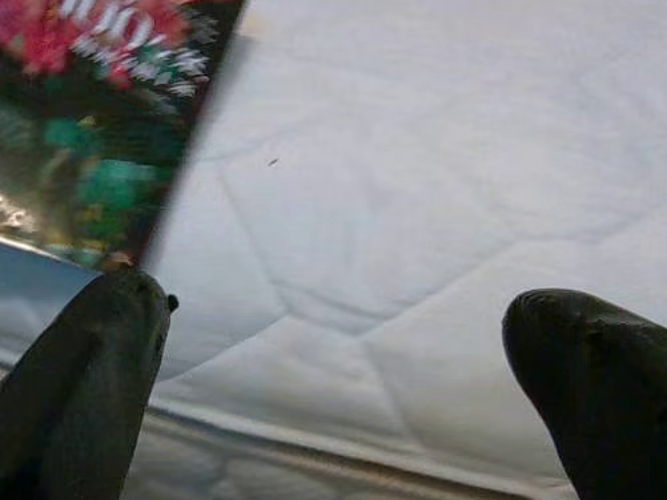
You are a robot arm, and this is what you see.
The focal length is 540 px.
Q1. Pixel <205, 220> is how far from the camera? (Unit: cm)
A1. 26.7

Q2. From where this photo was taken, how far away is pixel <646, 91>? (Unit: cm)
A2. 34.4

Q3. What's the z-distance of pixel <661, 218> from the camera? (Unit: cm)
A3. 27.7

